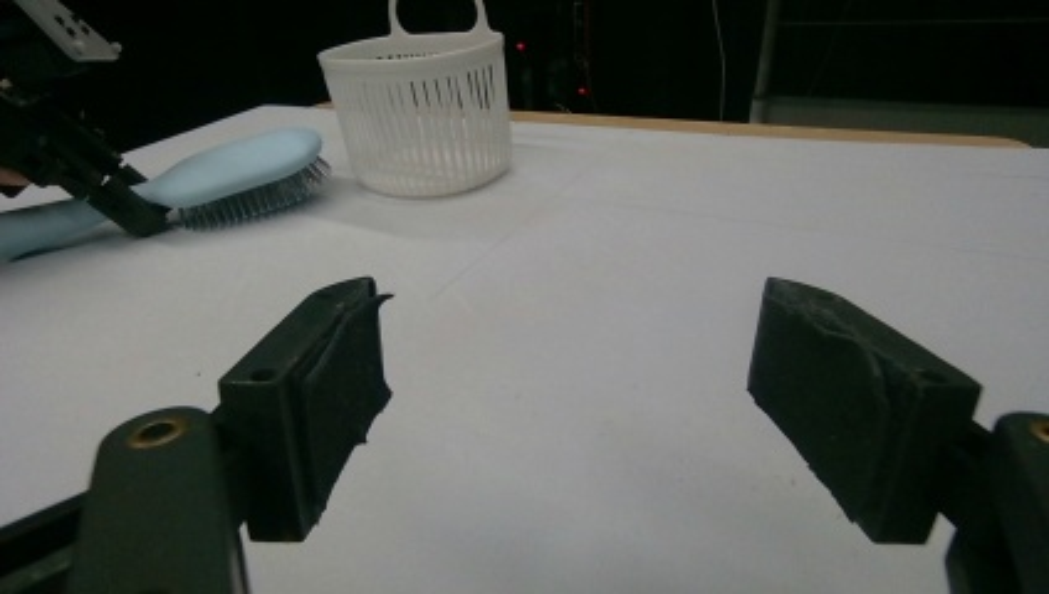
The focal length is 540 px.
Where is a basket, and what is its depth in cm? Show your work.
Position in the image: (421, 105)
Endpoints: (334, 106), (504, 90)
Span in pixels = √((504 - 334)² + (106 - 90)²) = 171 px
Physical span ≈ 11.7 cm
Distance from the camera = focal length × physical span / span in pixels = 540 × 11.7 / 171 = 36.9 cm
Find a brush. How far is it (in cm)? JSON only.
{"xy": [236, 174], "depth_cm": 35.5}
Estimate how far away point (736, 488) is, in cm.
16.3
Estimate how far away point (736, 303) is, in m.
0.241
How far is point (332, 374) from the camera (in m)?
0.076
